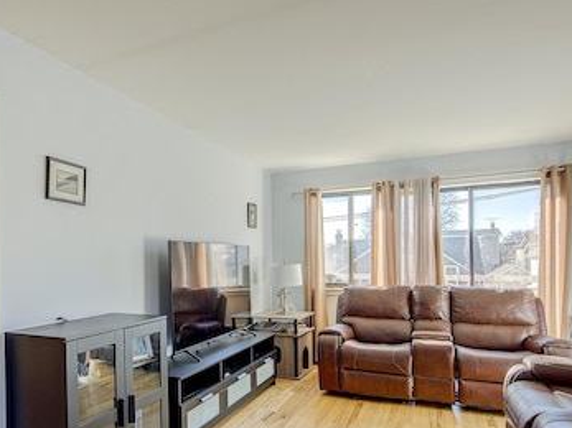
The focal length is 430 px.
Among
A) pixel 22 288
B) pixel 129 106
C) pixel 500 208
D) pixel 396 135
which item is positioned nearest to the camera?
pixel 22 288

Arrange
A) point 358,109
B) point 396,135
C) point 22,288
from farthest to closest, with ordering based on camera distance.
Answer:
point 396,135 > point 358,109 > point 22,288

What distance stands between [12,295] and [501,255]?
4716 mm

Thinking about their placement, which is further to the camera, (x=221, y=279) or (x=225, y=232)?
(x=225, y=232)

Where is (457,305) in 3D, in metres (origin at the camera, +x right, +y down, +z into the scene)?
(1.54, 0.87, 4.25)

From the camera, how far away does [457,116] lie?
3789 millimetres

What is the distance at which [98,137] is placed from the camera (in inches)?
102

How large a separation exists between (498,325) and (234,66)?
125 inches

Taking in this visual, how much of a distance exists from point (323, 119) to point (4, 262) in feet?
8.61

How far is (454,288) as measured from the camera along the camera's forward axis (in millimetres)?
4373

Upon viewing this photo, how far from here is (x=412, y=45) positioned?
252 centimetres

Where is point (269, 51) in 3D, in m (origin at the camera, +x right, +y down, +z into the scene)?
(-0.12, -0.86, 2.48)

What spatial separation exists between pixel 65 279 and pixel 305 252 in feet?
11.5

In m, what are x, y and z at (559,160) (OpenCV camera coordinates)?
(2.60, -0.47, 4.82)

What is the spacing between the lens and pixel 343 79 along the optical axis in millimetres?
2916

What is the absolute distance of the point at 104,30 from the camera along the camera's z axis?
6.88 ft

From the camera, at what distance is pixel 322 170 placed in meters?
5.55

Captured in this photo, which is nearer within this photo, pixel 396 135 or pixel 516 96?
pixel 516 96

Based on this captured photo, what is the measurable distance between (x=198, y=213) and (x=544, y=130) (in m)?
3.16

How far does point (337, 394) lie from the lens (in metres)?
3.90

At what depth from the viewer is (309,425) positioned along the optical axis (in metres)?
3.10

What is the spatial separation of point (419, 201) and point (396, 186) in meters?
0.30

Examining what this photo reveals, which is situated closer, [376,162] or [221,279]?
[221,279]
